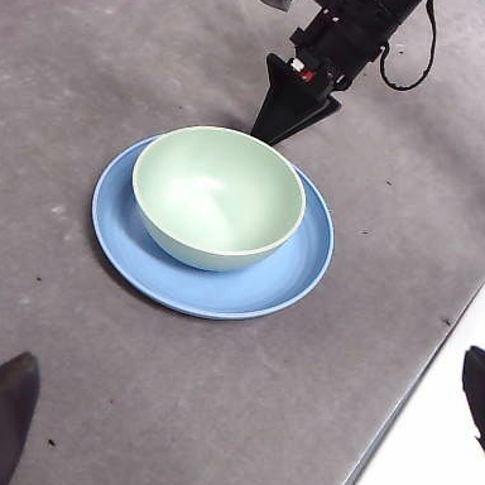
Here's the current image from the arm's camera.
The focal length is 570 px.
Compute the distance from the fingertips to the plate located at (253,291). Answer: 33.2 centimetres
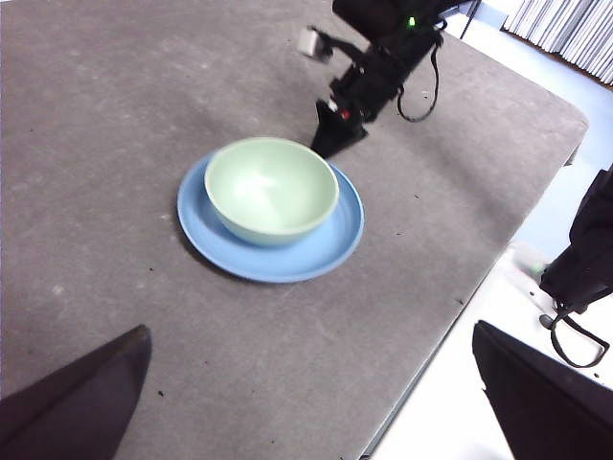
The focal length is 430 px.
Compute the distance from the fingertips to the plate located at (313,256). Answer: 34.8 centimetres
